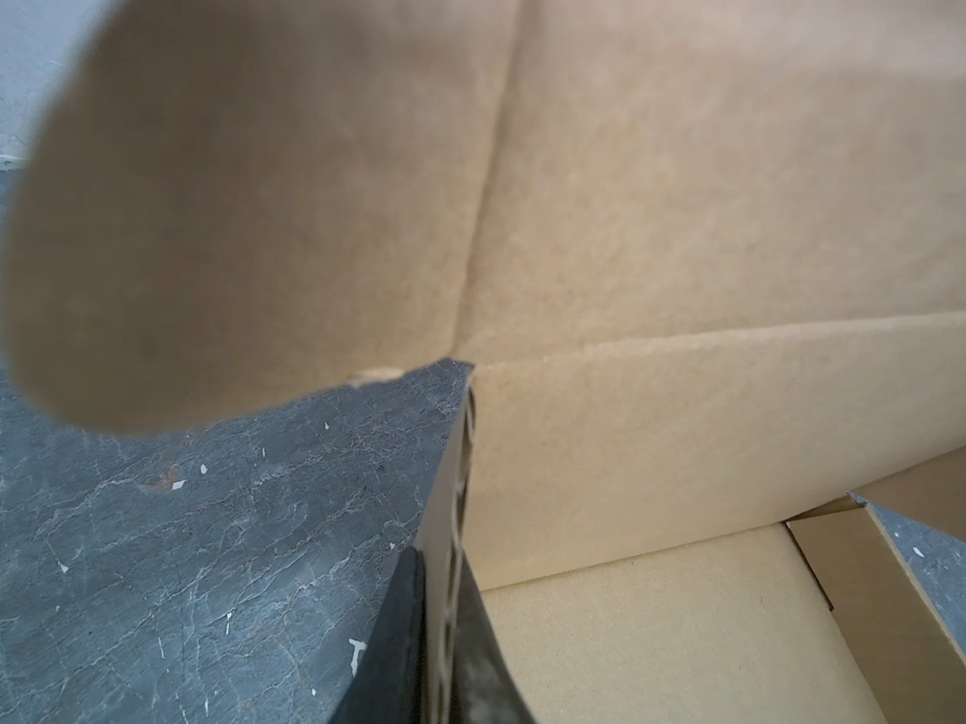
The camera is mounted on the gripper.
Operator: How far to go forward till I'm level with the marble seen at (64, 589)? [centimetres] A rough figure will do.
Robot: Around 7 cm forward.
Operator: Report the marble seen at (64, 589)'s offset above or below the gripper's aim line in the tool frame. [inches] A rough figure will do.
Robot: It's 4 in down in the gripper's frame.
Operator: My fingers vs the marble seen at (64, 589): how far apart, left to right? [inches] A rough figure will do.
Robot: Should be 7 in to the left.
